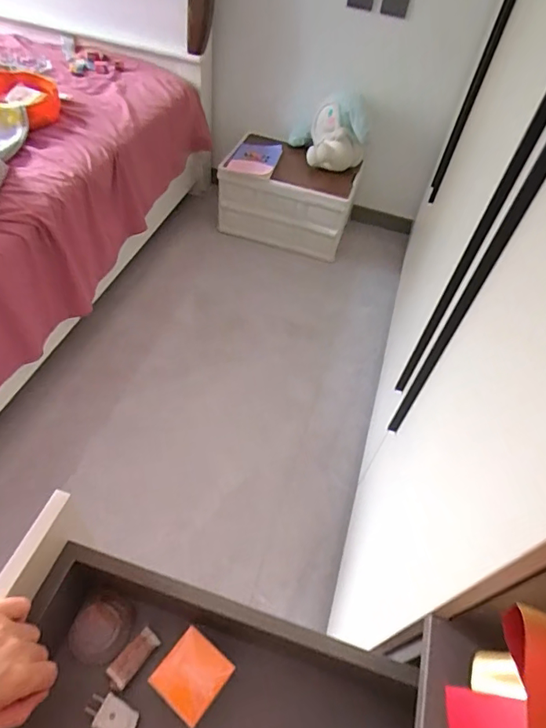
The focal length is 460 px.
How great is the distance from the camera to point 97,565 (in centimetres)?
49.3

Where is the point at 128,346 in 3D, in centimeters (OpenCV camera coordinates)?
(-46.4, -5.7, 148.8)

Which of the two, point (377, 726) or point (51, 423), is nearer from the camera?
point (377, 726)

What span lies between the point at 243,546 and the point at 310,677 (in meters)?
0.699

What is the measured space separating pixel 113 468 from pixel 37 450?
0.206 m

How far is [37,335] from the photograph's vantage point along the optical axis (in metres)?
1.228

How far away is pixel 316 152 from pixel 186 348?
2.580ft

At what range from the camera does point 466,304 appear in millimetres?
628

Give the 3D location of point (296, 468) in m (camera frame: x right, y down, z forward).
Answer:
(0.065, 0.290, 1.293)

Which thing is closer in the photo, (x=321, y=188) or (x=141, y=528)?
(x=141, y=528)

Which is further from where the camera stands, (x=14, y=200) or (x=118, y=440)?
(x=118, y=440)

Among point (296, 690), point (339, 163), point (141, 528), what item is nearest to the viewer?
point (296, 690)

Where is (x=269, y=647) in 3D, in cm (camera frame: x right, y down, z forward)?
(-0.4, 33.2, 54.2)

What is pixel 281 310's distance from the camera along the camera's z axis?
1.739 m

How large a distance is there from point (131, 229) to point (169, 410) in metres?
0.581

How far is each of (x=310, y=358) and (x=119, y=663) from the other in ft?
3.689

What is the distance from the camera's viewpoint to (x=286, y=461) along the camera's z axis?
4.247ft

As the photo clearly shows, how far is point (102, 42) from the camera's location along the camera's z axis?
1.513 meters

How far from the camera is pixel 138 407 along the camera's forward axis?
1.382 m

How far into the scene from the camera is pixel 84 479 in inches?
50.16

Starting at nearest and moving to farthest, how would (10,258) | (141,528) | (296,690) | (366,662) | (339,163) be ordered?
(366,662), (296,690), (10,258), (141,528), (339,163)

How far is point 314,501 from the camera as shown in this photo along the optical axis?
1261 mm

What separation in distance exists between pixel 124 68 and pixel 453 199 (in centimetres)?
109.0
